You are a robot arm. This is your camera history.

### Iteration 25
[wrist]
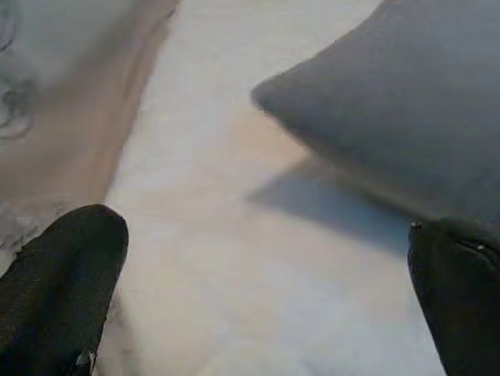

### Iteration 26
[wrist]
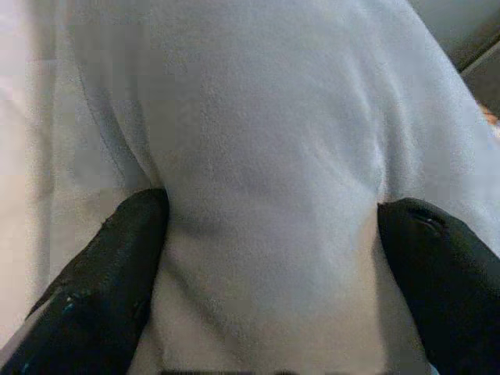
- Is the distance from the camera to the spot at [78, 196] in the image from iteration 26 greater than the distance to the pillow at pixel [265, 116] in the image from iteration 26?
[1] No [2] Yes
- 2
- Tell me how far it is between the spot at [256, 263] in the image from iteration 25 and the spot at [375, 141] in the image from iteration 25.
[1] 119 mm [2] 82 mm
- 1
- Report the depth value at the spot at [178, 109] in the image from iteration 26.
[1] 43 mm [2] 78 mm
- 2
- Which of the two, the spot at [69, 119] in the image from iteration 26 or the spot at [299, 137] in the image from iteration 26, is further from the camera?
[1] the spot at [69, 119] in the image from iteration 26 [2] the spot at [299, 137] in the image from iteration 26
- 1
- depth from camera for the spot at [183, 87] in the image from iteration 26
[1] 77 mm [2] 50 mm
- 1
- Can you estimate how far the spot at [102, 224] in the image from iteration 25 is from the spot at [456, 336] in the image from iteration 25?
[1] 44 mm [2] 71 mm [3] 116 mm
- 2
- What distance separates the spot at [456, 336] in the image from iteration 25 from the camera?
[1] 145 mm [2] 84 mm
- 2
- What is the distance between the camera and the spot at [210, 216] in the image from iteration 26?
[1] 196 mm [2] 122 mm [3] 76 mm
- 3
